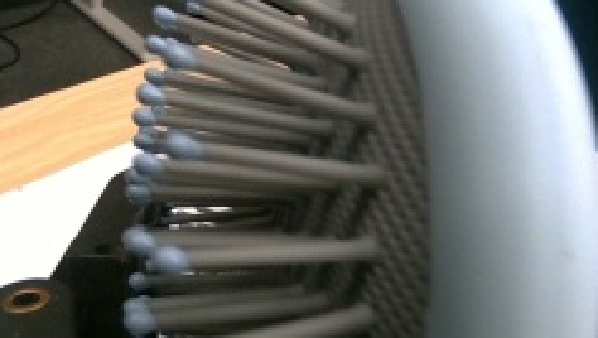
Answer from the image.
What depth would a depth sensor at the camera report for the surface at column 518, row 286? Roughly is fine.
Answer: 2 inches
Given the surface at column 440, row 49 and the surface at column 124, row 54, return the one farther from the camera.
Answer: the surface at column 124, row 54
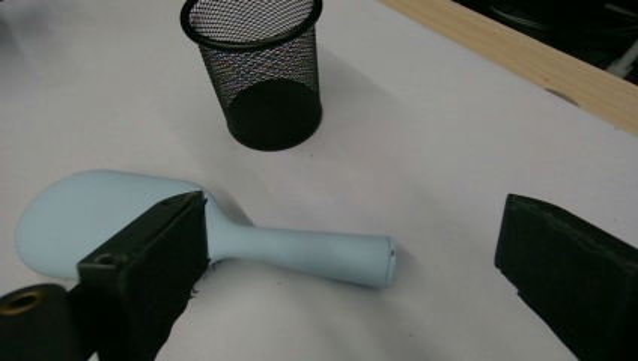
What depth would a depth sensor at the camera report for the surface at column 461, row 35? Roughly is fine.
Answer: 14 inches
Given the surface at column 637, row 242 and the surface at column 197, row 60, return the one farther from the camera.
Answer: the surface at column 197, row 60
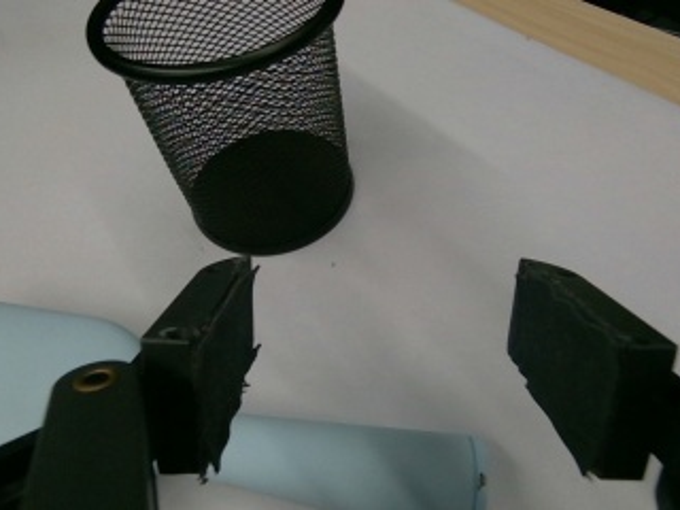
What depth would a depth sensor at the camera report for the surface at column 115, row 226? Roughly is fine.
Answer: 9 inches
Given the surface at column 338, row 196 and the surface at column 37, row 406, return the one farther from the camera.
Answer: the surface at column 338, row 196
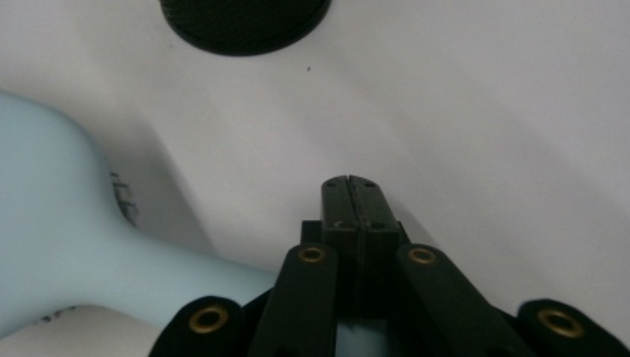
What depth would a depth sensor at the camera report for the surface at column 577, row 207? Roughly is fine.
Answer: 5 inches
